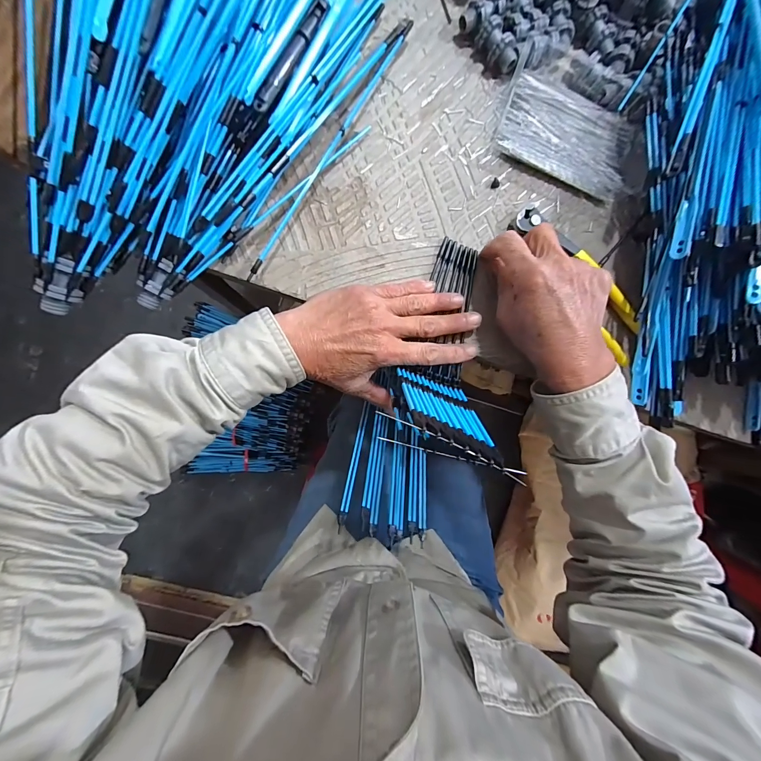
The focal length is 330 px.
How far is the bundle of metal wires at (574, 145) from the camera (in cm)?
31.6
